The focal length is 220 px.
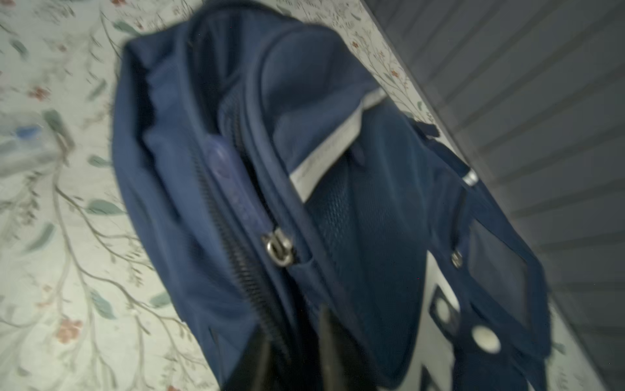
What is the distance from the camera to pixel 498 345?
17.6cm

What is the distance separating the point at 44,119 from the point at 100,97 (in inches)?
1.97

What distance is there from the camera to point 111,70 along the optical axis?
0.251 metres

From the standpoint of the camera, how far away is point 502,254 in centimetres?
24.4

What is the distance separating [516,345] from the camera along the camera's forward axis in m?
0.194

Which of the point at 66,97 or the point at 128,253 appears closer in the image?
the point at 128,253

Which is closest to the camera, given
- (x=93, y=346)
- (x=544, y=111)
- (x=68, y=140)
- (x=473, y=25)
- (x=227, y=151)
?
(x=227, y=151)

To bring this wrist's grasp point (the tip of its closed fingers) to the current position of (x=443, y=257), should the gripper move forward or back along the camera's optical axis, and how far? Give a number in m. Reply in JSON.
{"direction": "forward", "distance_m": 0.100}

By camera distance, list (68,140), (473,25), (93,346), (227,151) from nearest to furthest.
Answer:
(227,151), (93,346), (68,140), (473,25)

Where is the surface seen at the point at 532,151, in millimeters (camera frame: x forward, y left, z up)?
(335, -353, 56)

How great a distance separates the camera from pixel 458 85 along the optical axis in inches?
15.94

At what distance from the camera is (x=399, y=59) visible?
0.466m

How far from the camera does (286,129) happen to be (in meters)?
0.088

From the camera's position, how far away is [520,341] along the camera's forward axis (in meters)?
0.198

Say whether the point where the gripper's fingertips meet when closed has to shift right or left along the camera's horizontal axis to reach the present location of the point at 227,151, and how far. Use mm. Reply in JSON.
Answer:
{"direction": "left", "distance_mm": 25}

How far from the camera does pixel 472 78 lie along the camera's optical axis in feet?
1.257

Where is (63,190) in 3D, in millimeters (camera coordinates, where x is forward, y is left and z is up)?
(194, 210, 0)

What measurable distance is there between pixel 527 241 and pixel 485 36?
0.322 metres

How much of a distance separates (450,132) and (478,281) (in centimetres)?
31.0

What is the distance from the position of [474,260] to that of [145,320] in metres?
0.309

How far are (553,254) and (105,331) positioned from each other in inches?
22.30

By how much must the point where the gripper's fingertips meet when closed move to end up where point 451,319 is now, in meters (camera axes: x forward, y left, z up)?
(0.075, -0.117, -0.043)

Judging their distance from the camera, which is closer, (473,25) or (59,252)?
(59,252)

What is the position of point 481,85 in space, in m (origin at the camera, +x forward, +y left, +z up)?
(0.374, -0.308, 0.167)

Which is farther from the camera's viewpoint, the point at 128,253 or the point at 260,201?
the point at 128,253

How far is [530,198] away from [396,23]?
0.413m

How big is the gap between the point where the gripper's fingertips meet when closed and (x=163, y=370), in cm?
15.2
